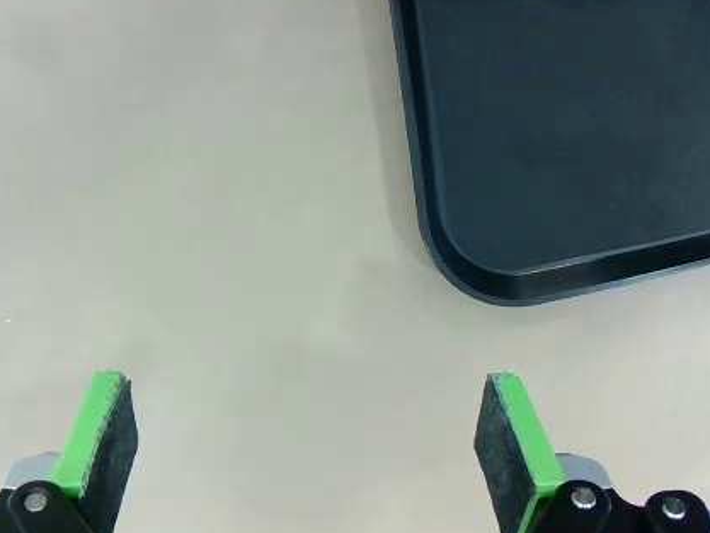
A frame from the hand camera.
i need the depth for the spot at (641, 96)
It's 309 mm away.
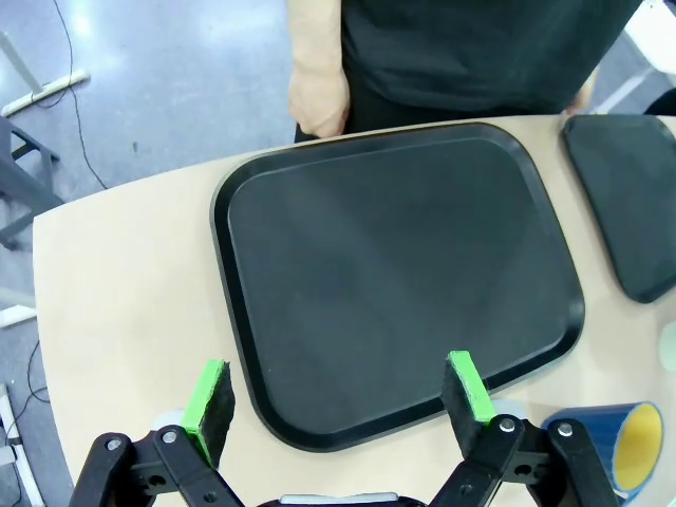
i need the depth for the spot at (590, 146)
It's 427 mm away.
